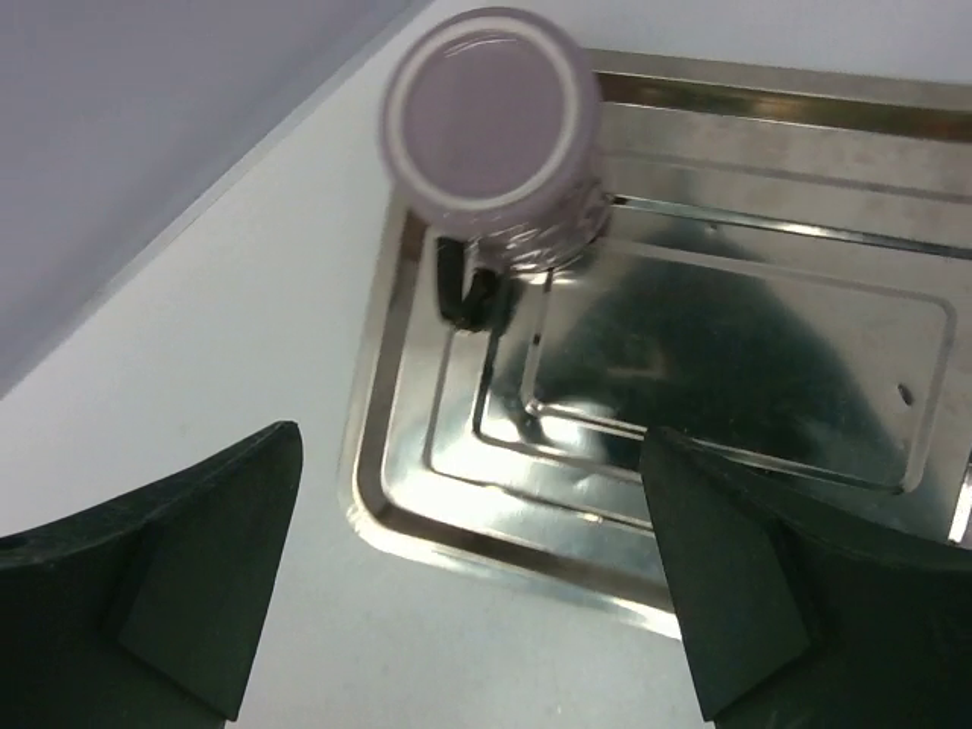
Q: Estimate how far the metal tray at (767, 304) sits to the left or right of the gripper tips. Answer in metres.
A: right by 0.133 m
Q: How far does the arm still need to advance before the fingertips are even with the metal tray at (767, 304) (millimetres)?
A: approx. 113 mm
